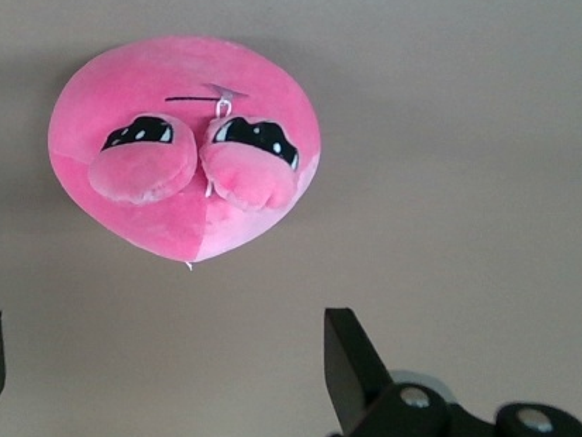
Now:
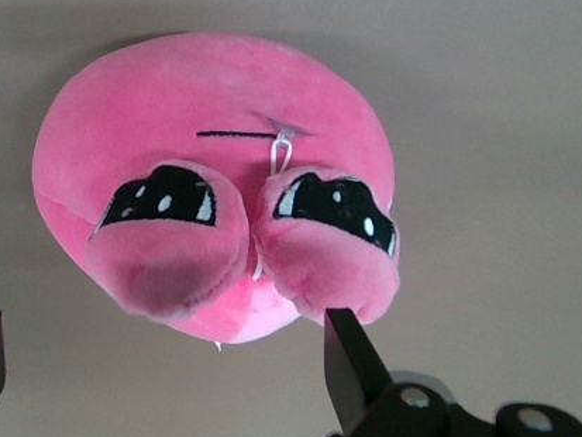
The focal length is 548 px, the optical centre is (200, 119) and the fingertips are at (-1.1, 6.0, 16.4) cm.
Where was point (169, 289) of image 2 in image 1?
[142, 181]
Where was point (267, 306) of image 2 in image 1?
[218, 218]
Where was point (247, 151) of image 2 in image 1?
[200, 109]
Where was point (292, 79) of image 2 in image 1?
[235, 63]
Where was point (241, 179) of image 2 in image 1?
[195, 127]
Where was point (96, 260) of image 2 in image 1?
[94, 173]
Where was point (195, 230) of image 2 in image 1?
[158, 146]
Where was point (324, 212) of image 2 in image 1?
[246, 138]
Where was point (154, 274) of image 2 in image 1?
[132, 173]
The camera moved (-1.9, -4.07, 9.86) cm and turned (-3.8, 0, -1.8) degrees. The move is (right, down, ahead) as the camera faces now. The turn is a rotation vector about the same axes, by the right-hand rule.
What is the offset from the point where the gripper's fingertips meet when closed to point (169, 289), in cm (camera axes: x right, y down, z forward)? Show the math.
In image 1: (142, 181)
Lens distortion: small
Corrected for the turn = (142, 181) rotated by (3.8, 0, 1.8) degrees = (141, 143)
Shift in y = 143 - 289 = -146 px
Pixels from centre = 143 - 119 = 24 px
Depth = (focal length * move down - pixels from centre * move ahead) / shift = (548 * (-4.07) - 24 * 9.86) / (-146) = (-2230.36 - 236.64) / (-146) = -2467 / (-146) = 16.9 cm
Right of the camera = (x - centre x) * depth / focal length = (169 - 200) * 16.9 / 548 = -1.0 cm
Down from the camera = (y - centre y) * depth / focal length = (289 - 119) * 16.9 / 548 = 5.2 cm
From the fingertips = (right, down, depth) - fingertips = (-1.0, 5.2, 16.9) - (-1.1, 6.0, 16.4) = (0.1, -0.8, 0.5) cm
If I closed now, would that point be between the fingertips? maybe
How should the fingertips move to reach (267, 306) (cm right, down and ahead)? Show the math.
In image 1: (218, 218)
Lens distortion: small
Corrected for the turn = (218, 218) rotated by (3.8, 0, 1.8) degrees = (215, 181)
Shift in y = 181 - 306 = -125 px
Pixels from centre = 181 - 119 = 62 px
Depth = (focal length * move down - pixels from centre * move ahead) / shift = (548 * (-4.07) - 62 * 9.86) / (-125) = (-2230.36 - 611.32) / (-125) = -2841.68 / (-125) = 22.7 cm
Right of the camera = (x - centre x) * depth / focal length = (267 - 200) * 22.7 / 548 = 2.8 cm
Down from the camera = (y - centre y) * depth / focal length = (306 - 119) * 22.7 / 548 = 7.7 cm
From the fingertips = (right, down, depth) - fingertips = (2.8, 7.7, 22.7) - (-1.1, 6.0, 16.4) = (3.9, 1.7, 6.3) cm
If I closed now, would that point be between the fingertips? no
